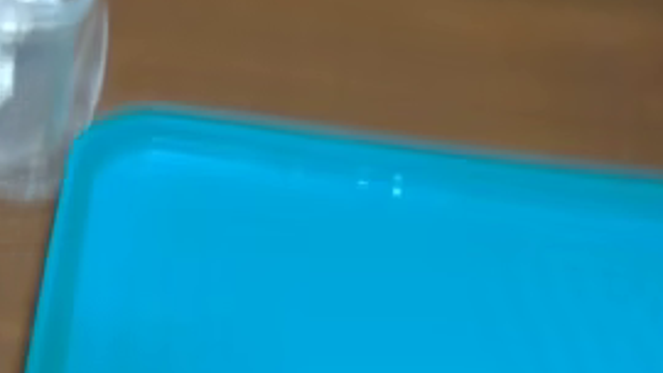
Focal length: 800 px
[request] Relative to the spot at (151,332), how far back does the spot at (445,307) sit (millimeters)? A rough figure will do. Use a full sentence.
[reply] Seen from the camera, the spot at (445,307) lies further off than the spot at (151,332) by about 64 mm.
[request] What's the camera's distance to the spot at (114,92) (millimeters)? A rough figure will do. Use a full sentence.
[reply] The z-distance from the camera to the spot at (114,92) is 445 mm.
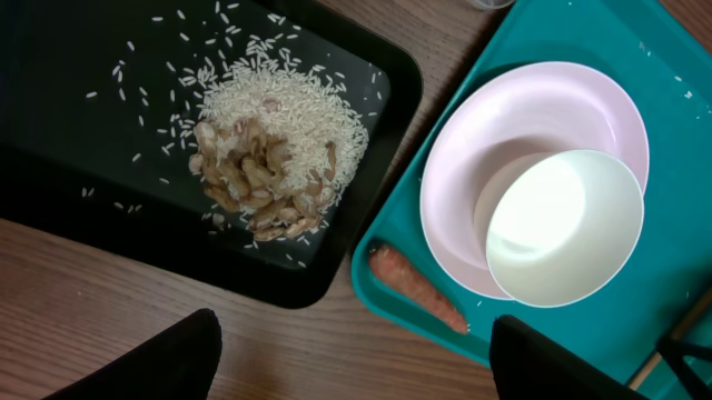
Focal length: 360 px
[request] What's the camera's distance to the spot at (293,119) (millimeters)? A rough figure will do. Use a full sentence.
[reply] The z-distance from the camera to the spot at (293,119) is 241 mm.
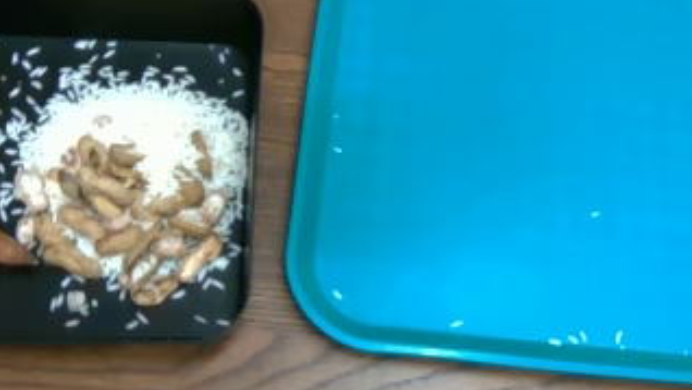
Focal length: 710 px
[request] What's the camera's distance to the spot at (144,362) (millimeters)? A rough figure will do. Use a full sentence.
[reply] The z-distance from the camera to the spot at (144,362) is 344 mm.
